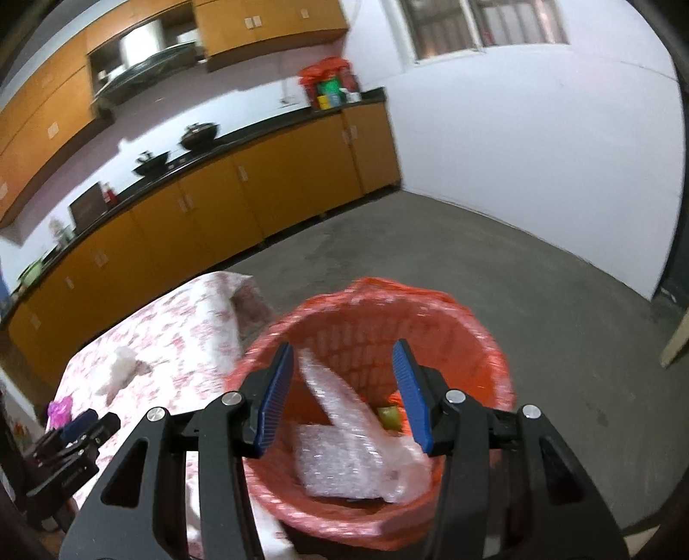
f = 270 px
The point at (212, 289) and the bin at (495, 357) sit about 18.7in from each other.
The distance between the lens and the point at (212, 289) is 18.5in.
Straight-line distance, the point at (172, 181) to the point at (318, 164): 38.9in.
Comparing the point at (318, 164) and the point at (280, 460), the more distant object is the point at (318, 164).
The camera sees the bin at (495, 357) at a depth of 8.5in.
